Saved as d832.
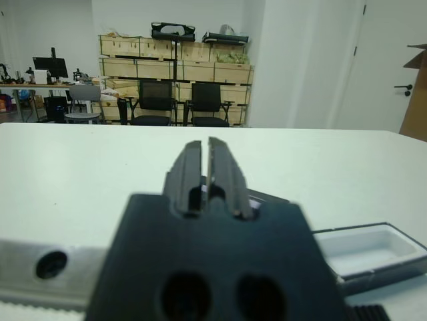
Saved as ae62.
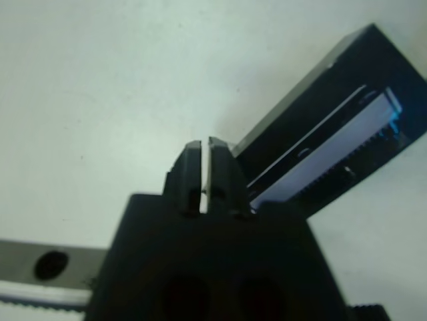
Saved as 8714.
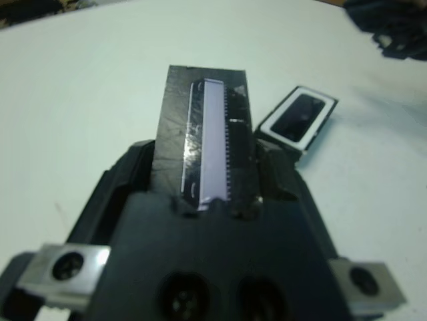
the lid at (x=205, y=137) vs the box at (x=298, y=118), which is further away The box, I'd say.
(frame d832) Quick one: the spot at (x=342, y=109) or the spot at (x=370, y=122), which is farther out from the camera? The spot at (x=342, y=109), it's more distant.
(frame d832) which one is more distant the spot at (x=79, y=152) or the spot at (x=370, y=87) the spot at (x=370, y=87)
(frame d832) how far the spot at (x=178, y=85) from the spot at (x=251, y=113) About 1.10 m.
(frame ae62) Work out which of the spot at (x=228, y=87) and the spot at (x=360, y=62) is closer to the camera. The spot at (x=360, y=62).
